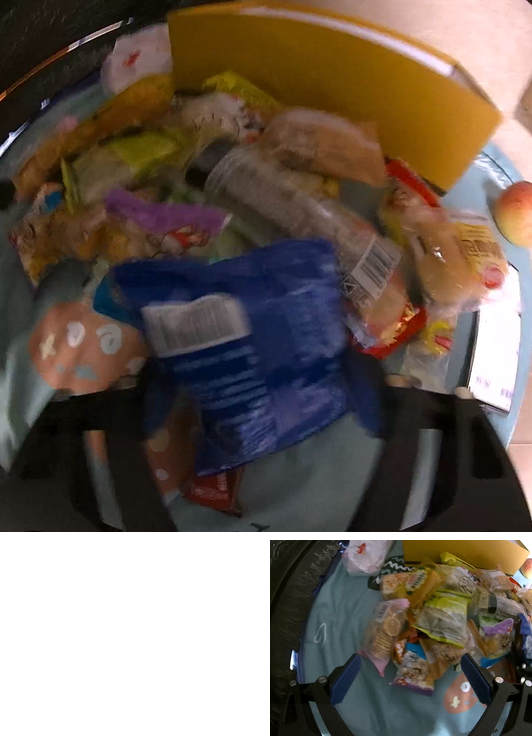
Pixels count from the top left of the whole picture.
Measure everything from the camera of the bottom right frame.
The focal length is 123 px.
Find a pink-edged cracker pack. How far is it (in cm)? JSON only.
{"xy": [384, 630], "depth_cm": 15.5}
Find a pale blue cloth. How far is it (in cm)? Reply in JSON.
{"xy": [341, 604], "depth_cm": 23.8}
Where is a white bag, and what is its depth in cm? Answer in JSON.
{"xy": [369, 549], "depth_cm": 23.8}
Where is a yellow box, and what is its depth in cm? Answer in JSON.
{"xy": [460, 543], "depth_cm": 19.6}
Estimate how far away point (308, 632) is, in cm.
18.7
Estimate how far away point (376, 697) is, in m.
0.165
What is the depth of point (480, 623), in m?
0.180
